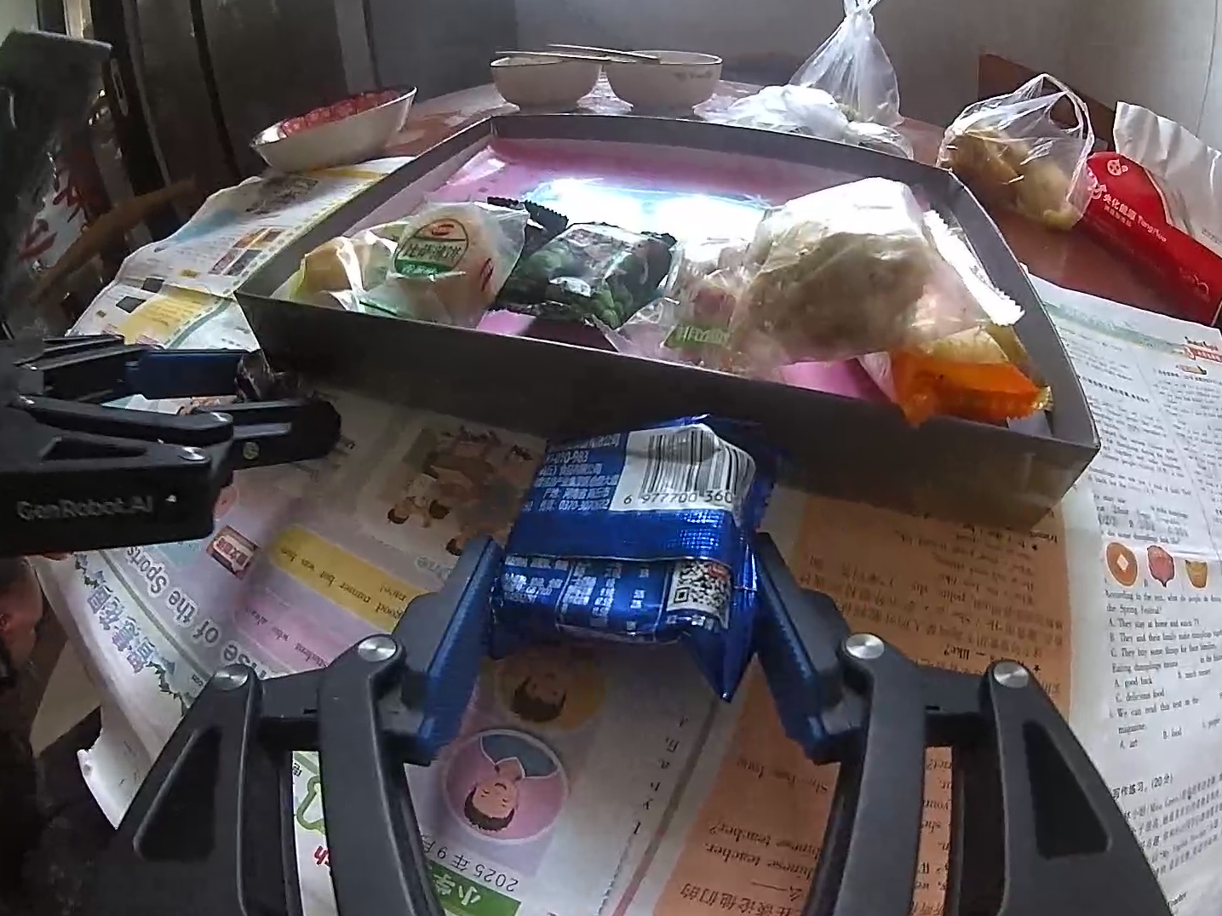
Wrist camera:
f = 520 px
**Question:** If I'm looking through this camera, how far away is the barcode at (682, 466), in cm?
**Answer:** ~11.0 cm

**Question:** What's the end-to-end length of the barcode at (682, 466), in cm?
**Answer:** ~2.9 cm

